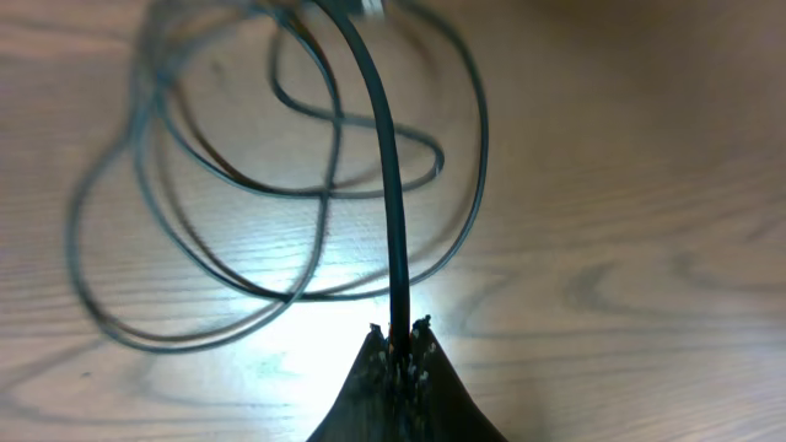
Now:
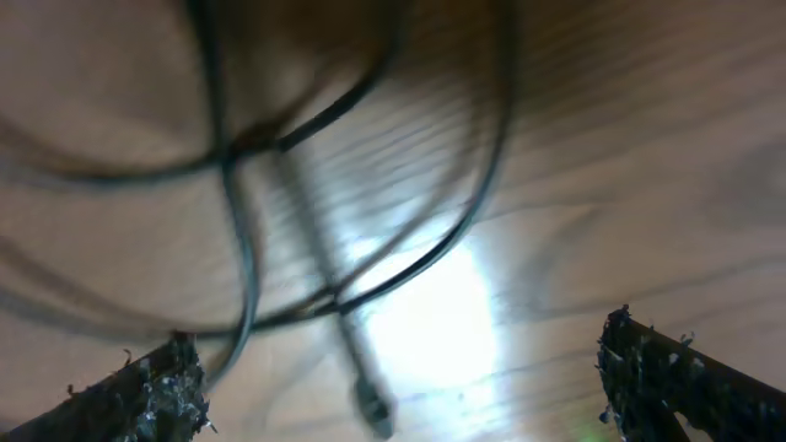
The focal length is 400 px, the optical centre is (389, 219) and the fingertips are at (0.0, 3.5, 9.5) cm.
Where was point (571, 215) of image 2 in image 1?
[493, 279]
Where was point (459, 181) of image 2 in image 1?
[440, 243]
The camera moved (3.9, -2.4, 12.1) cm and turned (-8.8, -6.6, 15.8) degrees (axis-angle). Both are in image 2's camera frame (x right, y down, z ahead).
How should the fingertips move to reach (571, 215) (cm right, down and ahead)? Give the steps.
In image 1: (493, 279)
Lens distortion: small
With the camera's turn undone = (493, 279) rotated by (8.8, 6.6, -15.8) degrees = (547, 181)
Disparity in y = 181 - 215 = -34 px
Pixels from centre = 181 - 219 = -38 px
Depth = (focal length * move down - pixels from centre * move ahead) / disparity = (400 * (-2.4) - (-38) * 12.1) / (-34) = (-960 - (-459.8)) / (-34) = -500.2 / (-34) = 14.7 cm
Right of the camera = (x - centre x) * depth / focal length = (571 - 389) * 14.7 / 400 = 6.7 cm
Down from the camera = (y - centre y) * depth / focal length = (215 - 219) * 14.7 / 400 = -0.1 cm
Offset = (right, down, depth) - fingertips = (6.7, -0.1, 14.7) - (0.0, 3.5, 9.5) = (6.7, -3.6, 5.2) cm
Would the fingertips close on that exact spot? no
